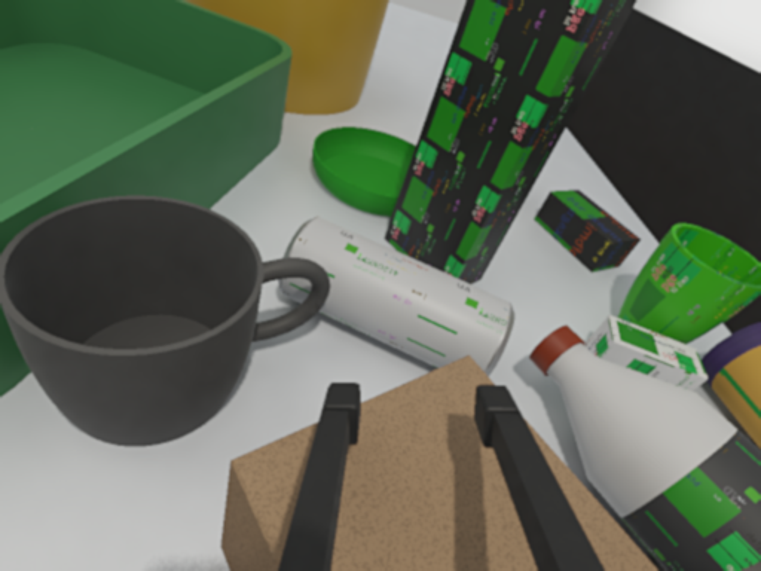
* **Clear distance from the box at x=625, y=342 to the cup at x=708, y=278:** 0.006 m
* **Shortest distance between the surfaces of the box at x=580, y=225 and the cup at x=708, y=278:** 0.046 m
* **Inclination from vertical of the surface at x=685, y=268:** 1°
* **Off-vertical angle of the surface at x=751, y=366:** 20°
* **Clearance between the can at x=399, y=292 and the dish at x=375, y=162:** 0.077 m
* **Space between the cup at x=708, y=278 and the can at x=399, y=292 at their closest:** 0.118 m
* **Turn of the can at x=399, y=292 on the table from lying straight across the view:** 20°
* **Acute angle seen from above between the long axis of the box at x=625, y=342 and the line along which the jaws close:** 14°
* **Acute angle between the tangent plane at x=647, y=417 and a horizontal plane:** 44°
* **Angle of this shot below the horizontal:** 40°
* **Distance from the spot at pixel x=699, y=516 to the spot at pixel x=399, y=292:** 0.165 m
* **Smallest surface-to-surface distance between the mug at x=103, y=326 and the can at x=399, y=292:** 0.007 m
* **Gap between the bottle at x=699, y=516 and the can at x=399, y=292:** 0.018 m
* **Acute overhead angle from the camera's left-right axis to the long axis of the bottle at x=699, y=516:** 57°
